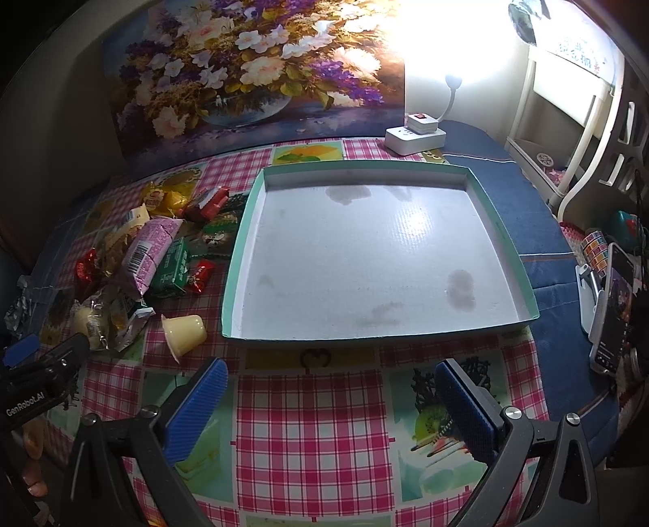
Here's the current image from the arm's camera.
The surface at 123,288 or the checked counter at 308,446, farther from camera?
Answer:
surface at 123,288
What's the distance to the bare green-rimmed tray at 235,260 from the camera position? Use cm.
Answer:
22.7
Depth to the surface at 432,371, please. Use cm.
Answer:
19.0
